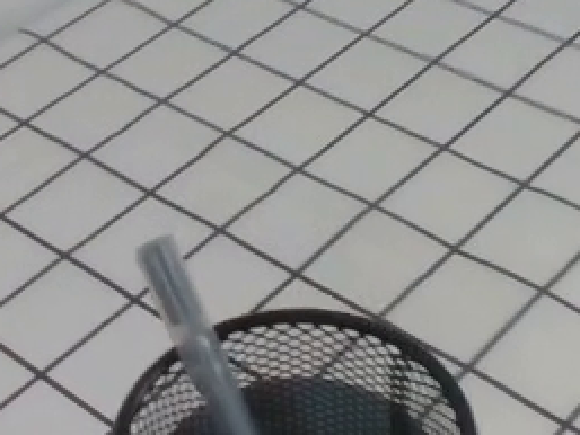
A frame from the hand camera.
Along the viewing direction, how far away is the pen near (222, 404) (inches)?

13.1 inches

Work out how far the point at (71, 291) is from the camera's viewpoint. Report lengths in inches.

20.4 inches

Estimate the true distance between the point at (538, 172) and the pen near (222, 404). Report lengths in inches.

10.2 inches

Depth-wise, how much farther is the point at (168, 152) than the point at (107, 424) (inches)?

4.4 inches

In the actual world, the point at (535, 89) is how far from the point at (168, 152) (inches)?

6.4 inches

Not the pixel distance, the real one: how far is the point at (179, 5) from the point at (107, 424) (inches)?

10.4 inches

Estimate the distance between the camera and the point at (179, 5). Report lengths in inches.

26.2 inches

